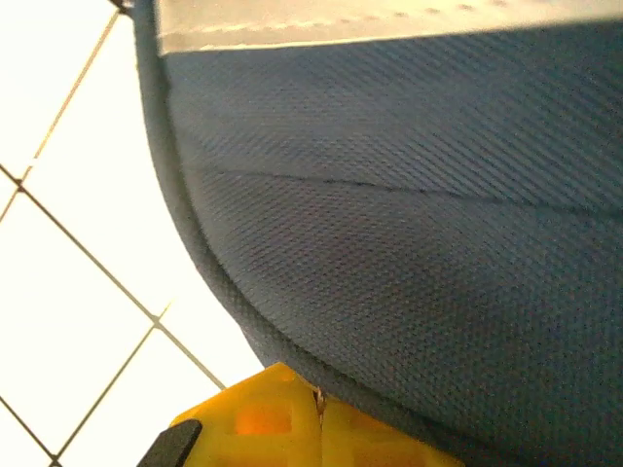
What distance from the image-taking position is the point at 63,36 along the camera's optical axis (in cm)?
17.6

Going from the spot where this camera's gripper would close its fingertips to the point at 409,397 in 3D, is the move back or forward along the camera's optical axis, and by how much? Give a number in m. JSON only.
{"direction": "back", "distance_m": 0.024}

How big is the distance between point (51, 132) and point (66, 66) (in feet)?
0.104

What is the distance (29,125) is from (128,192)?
6.5cm

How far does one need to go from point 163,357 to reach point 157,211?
0.066 meters

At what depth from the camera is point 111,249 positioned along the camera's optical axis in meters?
0.177

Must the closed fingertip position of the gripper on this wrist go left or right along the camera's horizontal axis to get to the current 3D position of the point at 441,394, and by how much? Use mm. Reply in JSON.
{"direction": "right", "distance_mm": 20}

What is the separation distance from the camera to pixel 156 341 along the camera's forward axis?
0.573ft

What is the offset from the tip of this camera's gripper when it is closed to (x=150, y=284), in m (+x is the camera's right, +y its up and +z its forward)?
(-0.075, 0.013, 0.080)

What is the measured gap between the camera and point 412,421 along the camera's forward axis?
63 millimetres

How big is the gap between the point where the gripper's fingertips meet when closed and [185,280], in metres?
0.096

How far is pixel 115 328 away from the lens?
7.09 inches

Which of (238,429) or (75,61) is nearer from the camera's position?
(238,429)

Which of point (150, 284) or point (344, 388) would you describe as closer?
point (344, 388)

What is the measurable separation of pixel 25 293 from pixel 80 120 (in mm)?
92

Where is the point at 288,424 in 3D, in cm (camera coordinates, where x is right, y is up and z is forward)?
(-0.4, -3.2, 6.6)

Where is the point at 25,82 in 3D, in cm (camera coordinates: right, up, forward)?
(-13.8, 7.5, 18.4)

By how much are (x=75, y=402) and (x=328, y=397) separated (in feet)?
0.581

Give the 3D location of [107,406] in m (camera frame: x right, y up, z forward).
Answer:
(-0.099, -0.082, 0.185)

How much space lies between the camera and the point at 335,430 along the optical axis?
60mm

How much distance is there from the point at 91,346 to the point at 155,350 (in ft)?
0.119

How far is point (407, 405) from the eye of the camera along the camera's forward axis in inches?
2.69

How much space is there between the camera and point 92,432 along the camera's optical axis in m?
0.188

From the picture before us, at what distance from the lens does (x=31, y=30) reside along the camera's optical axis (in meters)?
0.181

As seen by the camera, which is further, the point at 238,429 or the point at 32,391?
the point at 32,391
